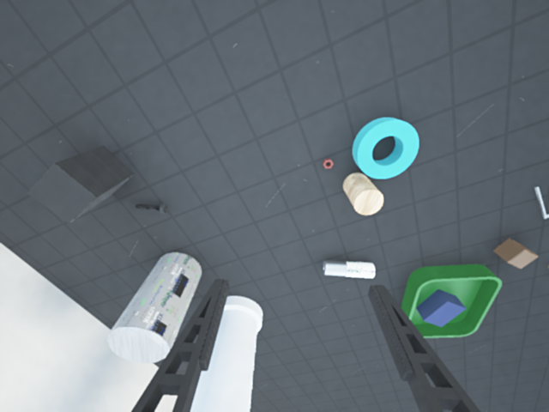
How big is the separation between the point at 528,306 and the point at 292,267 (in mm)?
401

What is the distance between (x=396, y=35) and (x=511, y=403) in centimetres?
84.6

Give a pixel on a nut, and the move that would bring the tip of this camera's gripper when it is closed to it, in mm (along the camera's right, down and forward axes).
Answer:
(329, 166), offset (52, -87, 145)

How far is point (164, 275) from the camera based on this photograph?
0.951ft

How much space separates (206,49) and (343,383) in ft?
2.183

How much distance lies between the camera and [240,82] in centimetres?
22.3

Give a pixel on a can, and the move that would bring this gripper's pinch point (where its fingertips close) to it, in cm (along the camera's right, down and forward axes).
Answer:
(156,310), offset (-14.4, 7.5, 13.6)

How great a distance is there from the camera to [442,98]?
22.5 cm

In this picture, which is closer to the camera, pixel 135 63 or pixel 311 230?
pixel 135 63

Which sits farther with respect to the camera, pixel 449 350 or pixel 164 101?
pixel 449 350

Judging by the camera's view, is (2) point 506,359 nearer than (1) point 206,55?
No

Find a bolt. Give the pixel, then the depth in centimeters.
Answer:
(154, 208), 28.8 centimeters

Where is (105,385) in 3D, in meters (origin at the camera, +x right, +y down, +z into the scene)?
(-0.302, 0.320, 0.399)

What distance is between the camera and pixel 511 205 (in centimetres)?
28.1

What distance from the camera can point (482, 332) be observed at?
407 mm

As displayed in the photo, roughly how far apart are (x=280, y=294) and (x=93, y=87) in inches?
14.22

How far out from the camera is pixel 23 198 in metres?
0.295

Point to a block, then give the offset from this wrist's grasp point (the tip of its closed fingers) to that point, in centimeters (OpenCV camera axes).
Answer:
(440, 308), offset (23.9, 11.4, 22.6)

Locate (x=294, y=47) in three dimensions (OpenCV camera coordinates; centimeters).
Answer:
(1.9, -14.7, 20.8)

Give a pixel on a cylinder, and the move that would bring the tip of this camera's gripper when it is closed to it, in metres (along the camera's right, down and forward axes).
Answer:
[363, 194], offset (0.078, -0.052, 0.113)

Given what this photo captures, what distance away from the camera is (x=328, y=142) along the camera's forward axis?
0.249 m

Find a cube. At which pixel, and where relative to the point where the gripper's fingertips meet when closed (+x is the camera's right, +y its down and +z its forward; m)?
(515, 253), offset (0.300, 0.021, 0.177)

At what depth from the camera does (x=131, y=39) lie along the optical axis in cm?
20.8
